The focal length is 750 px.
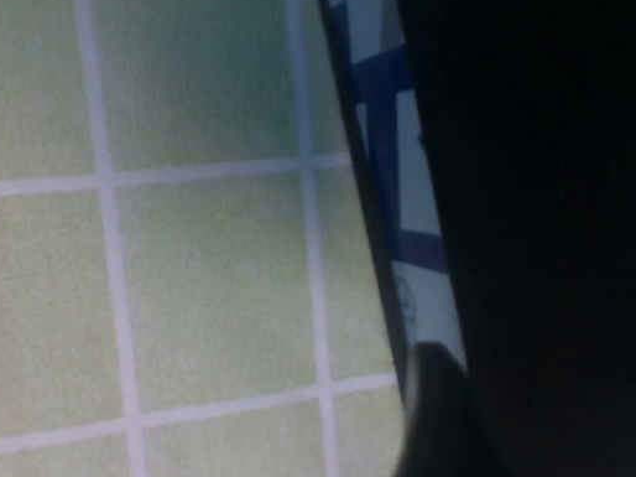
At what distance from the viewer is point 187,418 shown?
0.497 feet

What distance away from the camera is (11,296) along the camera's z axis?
14.1 centimetres

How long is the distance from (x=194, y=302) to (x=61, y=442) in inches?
1.46

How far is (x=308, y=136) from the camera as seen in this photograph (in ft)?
0.514

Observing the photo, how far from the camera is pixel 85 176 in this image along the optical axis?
14.4cm

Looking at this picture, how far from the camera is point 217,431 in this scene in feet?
0.500

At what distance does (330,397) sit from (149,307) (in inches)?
1.69

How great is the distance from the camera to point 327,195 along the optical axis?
6.24 inches

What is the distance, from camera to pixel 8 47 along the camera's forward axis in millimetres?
139

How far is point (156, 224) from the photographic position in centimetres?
14.9

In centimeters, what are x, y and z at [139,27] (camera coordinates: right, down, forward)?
(-3.4, -4.0, 14.6)

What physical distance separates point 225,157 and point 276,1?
0.033m

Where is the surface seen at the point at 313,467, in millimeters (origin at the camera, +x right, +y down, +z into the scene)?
(-1, 48, 157)
